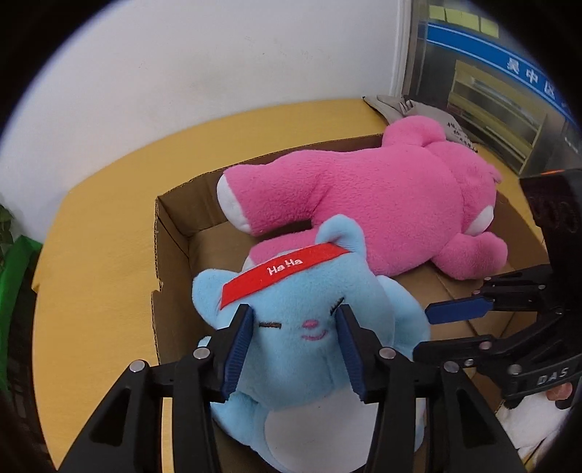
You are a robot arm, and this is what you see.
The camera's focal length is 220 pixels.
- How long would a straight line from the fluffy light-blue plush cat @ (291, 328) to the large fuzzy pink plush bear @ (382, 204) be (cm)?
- roughly 14.0 centimetres
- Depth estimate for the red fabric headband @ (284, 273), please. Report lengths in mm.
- About 125 millimetres from the camera.
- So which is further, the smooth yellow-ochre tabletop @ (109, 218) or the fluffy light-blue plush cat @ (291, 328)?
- The smooth yellow-ochre tabletop.
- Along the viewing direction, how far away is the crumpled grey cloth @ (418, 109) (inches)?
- 19.6 inches from the camera.
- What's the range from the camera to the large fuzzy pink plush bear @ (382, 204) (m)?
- Approximately 0.189 metres.
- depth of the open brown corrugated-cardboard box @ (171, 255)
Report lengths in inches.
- I'd say 8.0 inches.
